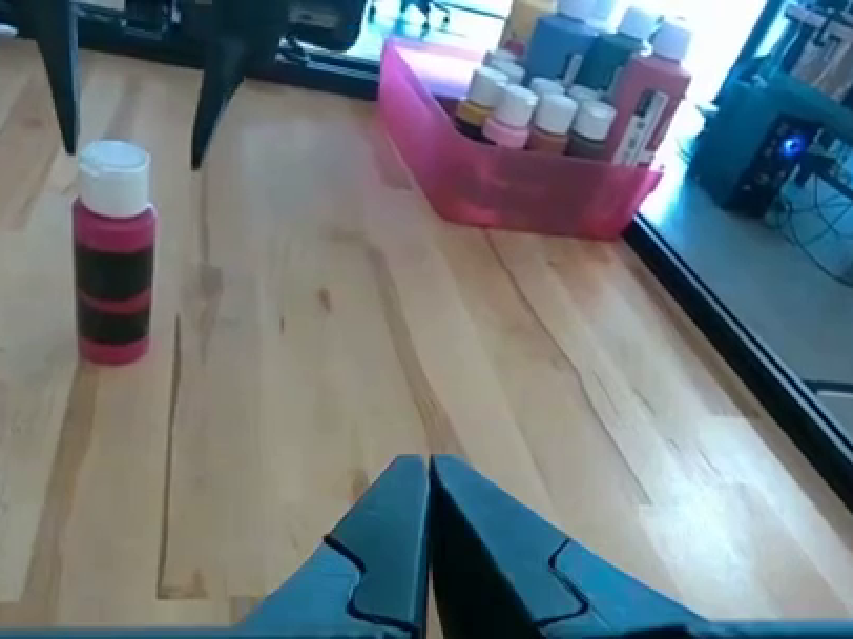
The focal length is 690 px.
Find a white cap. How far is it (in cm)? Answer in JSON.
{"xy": [112, 160], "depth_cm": 26.9}
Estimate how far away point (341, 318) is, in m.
0.398
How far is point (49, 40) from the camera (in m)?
0.272
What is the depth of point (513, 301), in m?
0.459
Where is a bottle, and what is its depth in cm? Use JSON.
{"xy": [112, 209], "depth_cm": 27.4}
